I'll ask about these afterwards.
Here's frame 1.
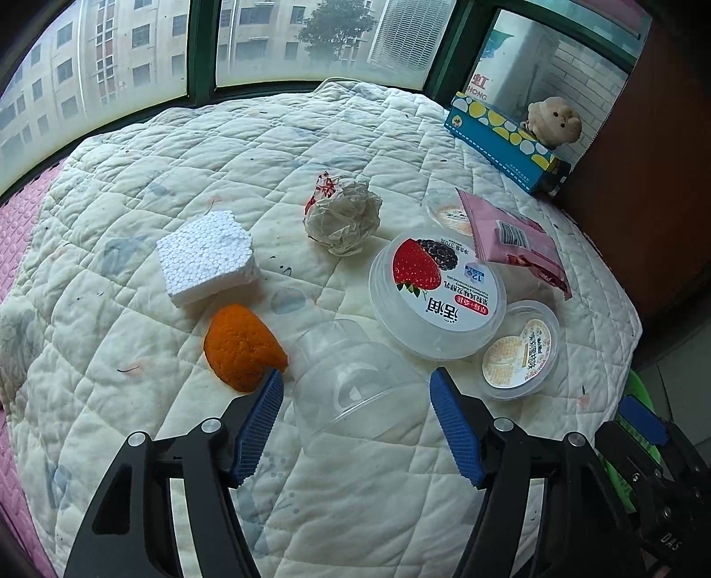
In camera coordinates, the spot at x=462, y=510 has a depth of 119 millimeters.
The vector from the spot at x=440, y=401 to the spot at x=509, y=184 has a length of 413 millimeters.
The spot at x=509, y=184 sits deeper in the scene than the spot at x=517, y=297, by 142 millimeters.
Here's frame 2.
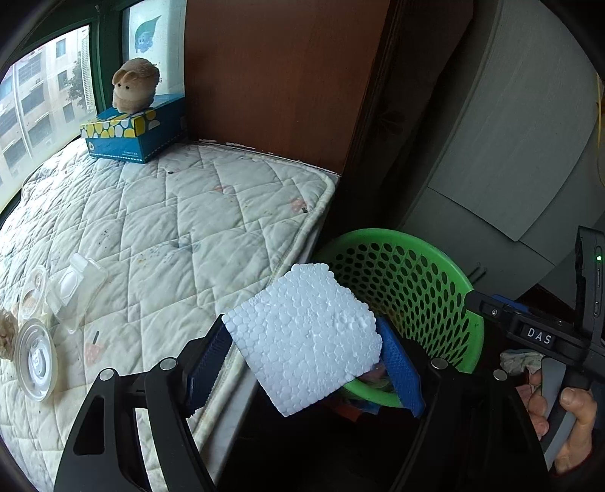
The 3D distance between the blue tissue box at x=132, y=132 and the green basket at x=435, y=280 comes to 550 millimeters.
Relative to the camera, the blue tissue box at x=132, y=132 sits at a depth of 248 millimeters.
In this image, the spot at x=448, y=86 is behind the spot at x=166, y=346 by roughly 202 millimeters.
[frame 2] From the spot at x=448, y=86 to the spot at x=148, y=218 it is 669 millimeters.
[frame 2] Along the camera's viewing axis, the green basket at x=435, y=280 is 351 millimeters out.
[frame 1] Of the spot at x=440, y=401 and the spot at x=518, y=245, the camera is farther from the spot at x=518, y=245.
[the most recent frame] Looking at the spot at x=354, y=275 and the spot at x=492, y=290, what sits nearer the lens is the spot at x=354, y=275.
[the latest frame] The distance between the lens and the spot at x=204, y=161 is 318 millimeters.
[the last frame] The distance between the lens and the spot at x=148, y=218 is 240 millimeters.
